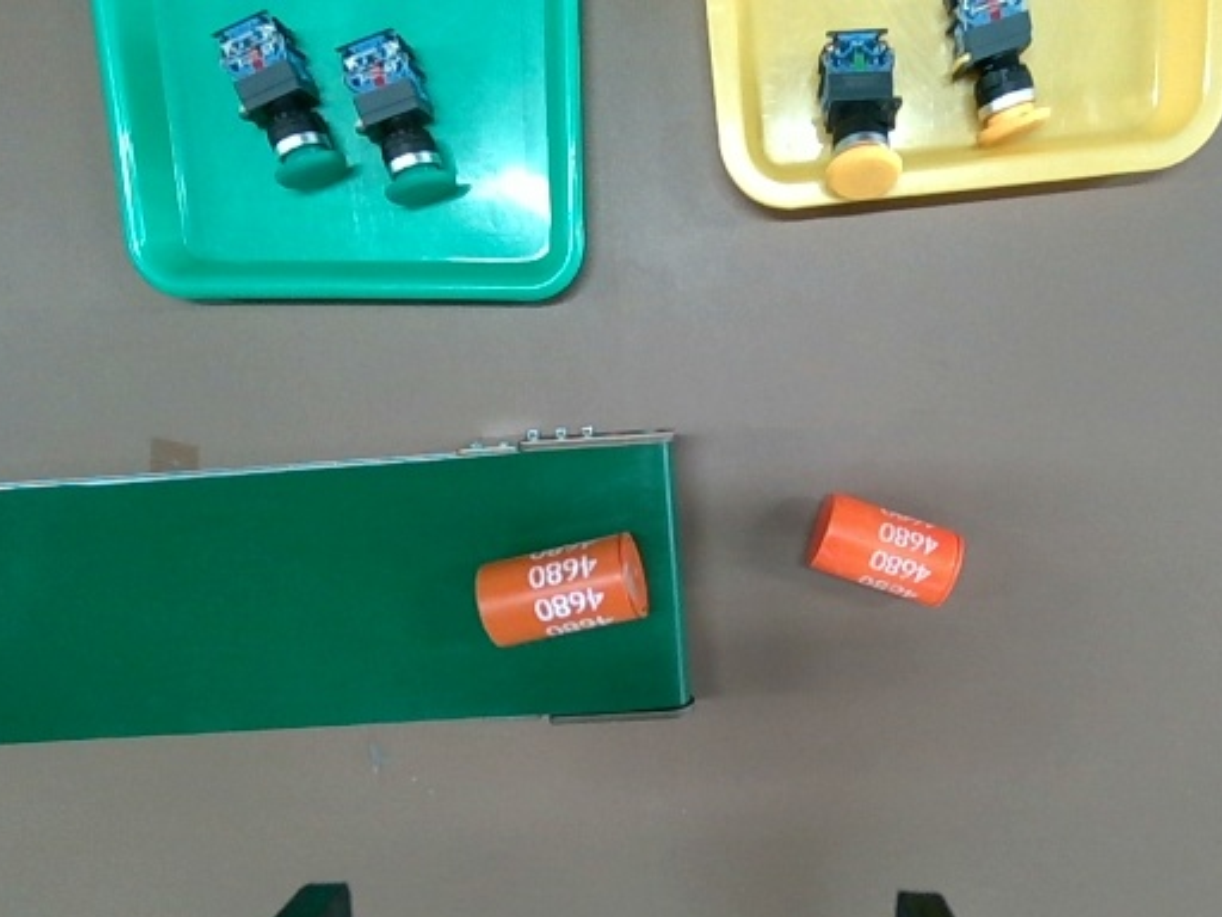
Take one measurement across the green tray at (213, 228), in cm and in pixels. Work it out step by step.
True size ≈ 25.3 cm
Edge pixels: (113, 150), (578, 150)
Apparent size = 578 − 113 = 465 px
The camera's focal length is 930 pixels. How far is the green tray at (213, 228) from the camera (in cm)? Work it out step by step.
Depth = focal length × true size / apparent size = 930 × 25.3 / 465 = 50.6 cm
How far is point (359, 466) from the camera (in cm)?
49.0
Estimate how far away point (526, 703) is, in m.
0.521
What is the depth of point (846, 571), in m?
0.531
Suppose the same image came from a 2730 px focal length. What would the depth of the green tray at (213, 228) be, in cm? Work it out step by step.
Depth = focal length × true size / apparent size = 2730 × 25.3 / 465 = 148.5 cm
